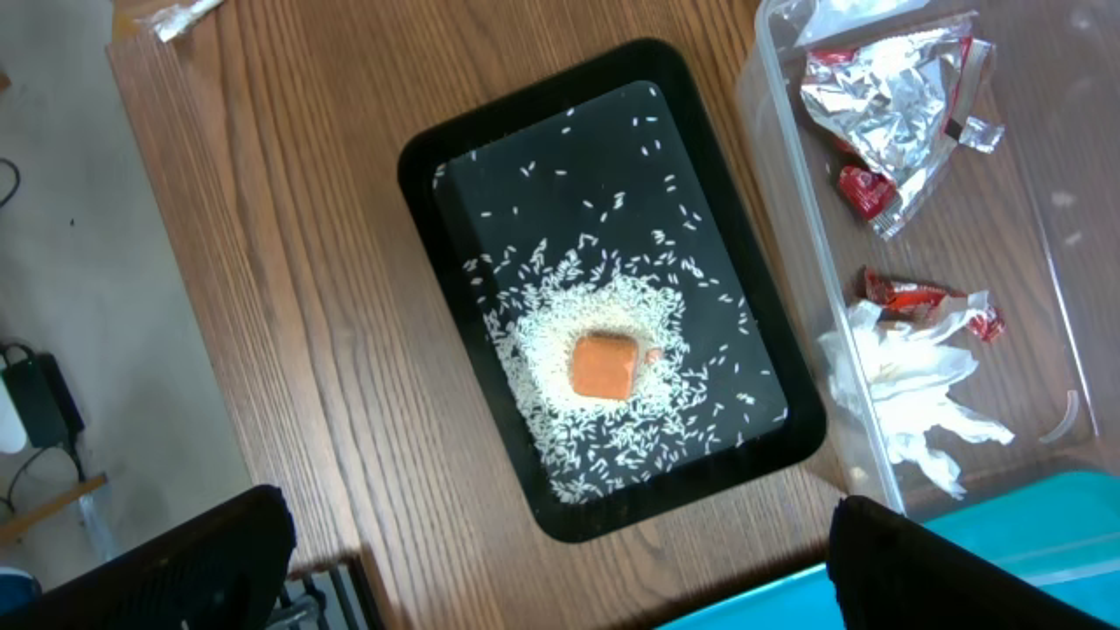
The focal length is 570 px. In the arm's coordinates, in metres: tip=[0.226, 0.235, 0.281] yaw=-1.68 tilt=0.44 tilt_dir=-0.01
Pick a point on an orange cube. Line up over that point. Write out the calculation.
Orange cube: at (604, 357)
Going straight down, the gripper lands at: (578, 363)
Error right in the image ≈ 0.016 m
Error up in the image ≈ 0.004 m
Image right, in the arm's axes = (cos(yaw), sin(yaw)) = (cos(-1.68), sin(-1.68)) = (-0.109, -0.994)
Image up, in the arm's axes = (-sin(yaw), cos(yaw)) = (0.994, -0.109)
Move = error right · image right + error up · image up = 0.016 · (-0.109, -0.994) + 0.004 · (0.994, -0.109) = (0.002, -0.016) m
New position = tip + move = (0.226, 0.235) + (0.002, -0.016) = (0.228, 0.219) m
Distance to move = √(0.002² + (-0.016)²) = 0.016 m
Lined up before moving (within 0.02 m)? 0.016 < 0.02, so yes
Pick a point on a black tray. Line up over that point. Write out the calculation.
Black tray: at (648, 60)
Going straight down, the gripper lands at: (578, 363)
Error right in the image ≈ 0.043 m
Error up in the image ≈ 0.195 m
Image right, in the arm's axes = (cos(yaw), sin(yaw)) = (cos(-1.68), sin(-1.68)) = (-0.109, -0.994)
Image up, in the arm's axes = (-sin(yaw), cos(yaw)) = (0.994, -0.109)
Move = error right · image right + error up · image up = 0.043 · (-0.109, -0.994) + 0.195 · (0.994, -0.109) = (0.189, -0.064) m
New position = tip + move = (0.226, 0.235) + (0.189, -0.064) = (0.415, 0.171) m
Distance to move = √(0.189² + (-0.064)²) = 0.200 m
Lined up before moving (within 0.02 m)? 0.200 ≥ 0.02, so no
